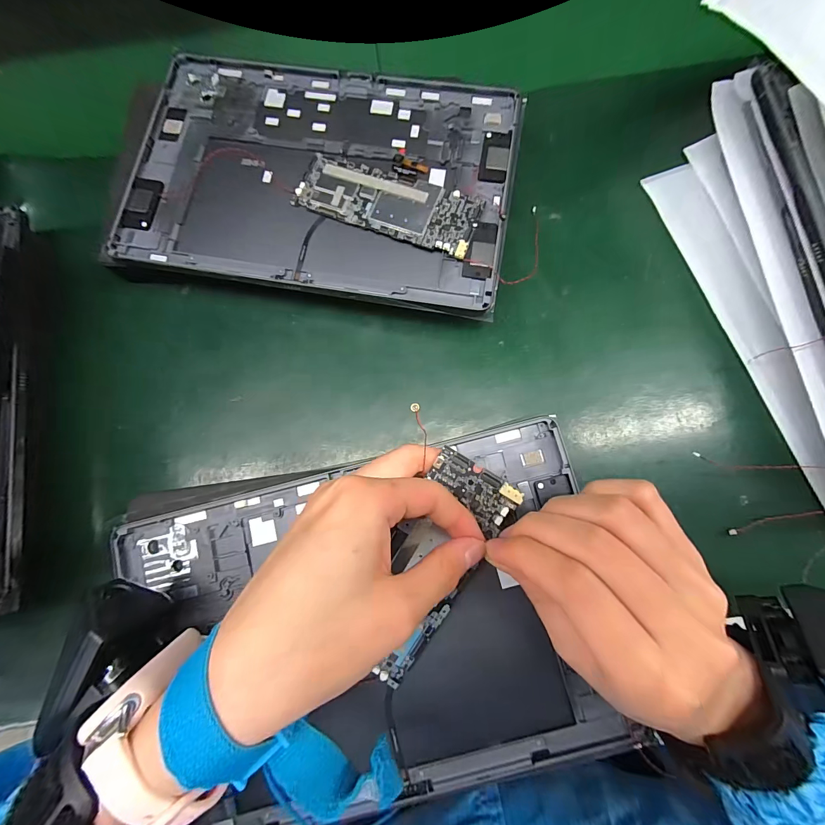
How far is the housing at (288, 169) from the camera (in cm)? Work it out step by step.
Opposite edges: (135, 156), (508, 209)
Real size ≈ 25.8 cm
Apparent size = √((508 − 135)² + (209 − 156)²) = 377 px
Focal length ≈ 360 px
Depth = focal length × real size ÷ apparent size = 360 × 25.8 ÷ 377 = 24.6 cm
